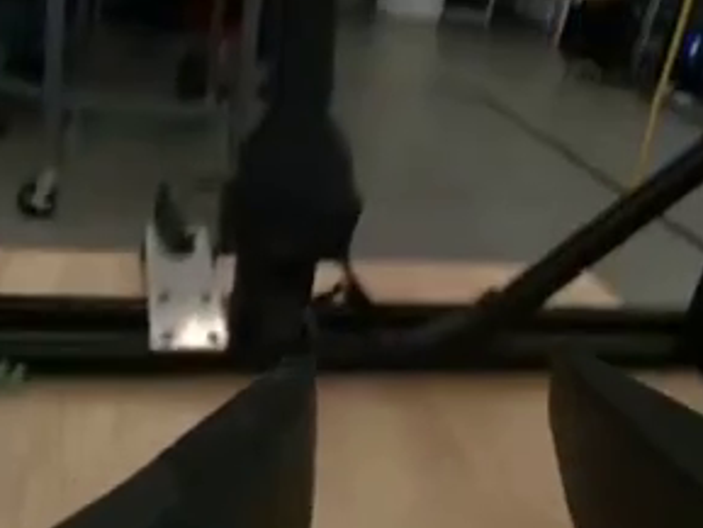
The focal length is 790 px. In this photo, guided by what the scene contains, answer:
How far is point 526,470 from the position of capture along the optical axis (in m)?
0.49

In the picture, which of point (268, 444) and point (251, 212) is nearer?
point (268, 444)

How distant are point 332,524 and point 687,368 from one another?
1.195ft

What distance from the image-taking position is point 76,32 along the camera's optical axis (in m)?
3.04

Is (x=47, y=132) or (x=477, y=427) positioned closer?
(x=477, y=427)

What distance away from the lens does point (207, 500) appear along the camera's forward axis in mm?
65

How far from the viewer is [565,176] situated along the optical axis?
3466mm

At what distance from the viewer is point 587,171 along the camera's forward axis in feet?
11.88

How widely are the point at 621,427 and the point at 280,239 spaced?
426 mm

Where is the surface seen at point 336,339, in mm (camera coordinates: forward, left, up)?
(566, 10, -54)

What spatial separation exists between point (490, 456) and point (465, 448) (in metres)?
0.02

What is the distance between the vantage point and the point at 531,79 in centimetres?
521.5

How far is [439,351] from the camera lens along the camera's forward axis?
57.4cm

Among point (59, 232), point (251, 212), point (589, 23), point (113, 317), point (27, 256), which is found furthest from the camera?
point (589, 23)

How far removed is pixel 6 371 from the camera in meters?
0.48

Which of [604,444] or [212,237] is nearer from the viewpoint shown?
[604,444]

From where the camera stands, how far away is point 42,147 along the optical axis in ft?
9.81

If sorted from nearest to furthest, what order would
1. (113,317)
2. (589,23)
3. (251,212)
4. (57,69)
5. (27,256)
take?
(251,212) → (113,317) → (27,256) → (57,69) → (589,23)

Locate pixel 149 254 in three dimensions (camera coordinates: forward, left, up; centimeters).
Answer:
(63.0, 16.1, 0.8)

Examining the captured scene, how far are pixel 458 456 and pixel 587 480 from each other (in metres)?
0.42

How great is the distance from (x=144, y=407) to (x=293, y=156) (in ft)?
0.59

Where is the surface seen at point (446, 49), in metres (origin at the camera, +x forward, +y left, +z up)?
(5.292, -0.643, 1.446)

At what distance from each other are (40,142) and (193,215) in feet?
8.44
